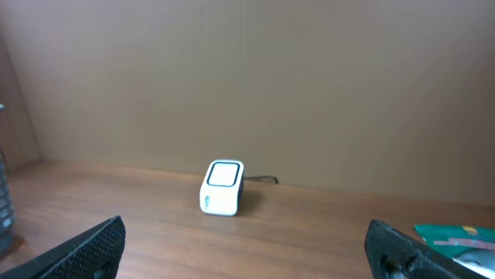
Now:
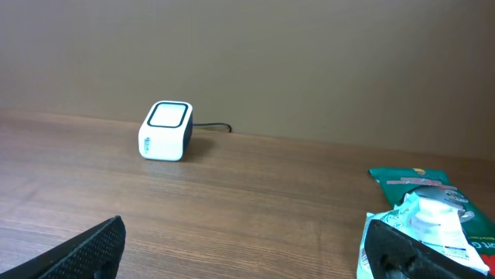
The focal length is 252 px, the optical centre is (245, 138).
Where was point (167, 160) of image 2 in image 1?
[223, 215]
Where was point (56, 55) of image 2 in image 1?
[133, 122]
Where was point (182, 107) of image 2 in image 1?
[235, 166]
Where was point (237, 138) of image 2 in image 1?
[283, 190]
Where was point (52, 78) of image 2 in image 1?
[128, 140]
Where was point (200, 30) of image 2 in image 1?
[249, 99]
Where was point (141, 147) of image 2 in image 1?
[202, 204]
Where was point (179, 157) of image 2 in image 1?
[234, 213]
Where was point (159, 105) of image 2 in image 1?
[216, 165]
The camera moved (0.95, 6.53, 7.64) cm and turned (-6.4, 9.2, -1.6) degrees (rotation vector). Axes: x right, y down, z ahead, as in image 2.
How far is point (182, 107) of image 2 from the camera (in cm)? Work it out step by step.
Match in image 1: (235, 166)
Lens distortion: small
Without the rotation = (235, 166) rotated by (6.4, -9.2, 1.6) degrees = (194, 137)
Disparity in y = 137 - 107 = 30 px
Pixels from centre = 137 - 138 = -1 px
Depth = (focal length * move down - pixels from centre * move ahead) / disparity = (252 * 6.53 - (-1) * 7.64) / 30 = (1645.56 - (-7.64)) / 30 = 1653.2 / 30 = 55.1 cm
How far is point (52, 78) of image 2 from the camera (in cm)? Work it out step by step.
Match in image 1: (128, 140)
Lens distortion: small
Without the rotation = (128, 140) rotated by (6.4, -9.2, 1.6) degrees = (74, 106)
Disparity in y = 106 - 78 = 28 px
Pixels from centre = 106 - 138 = -32 px
Depth = (focal length * move down - pixels from centre * move ahead) / disparity = (252 * 6.53 - (-32) * 7.64) / 28 = (1645.56 - (-244.48)) / 28 = 1890.04 / 28 = 67.5 cm
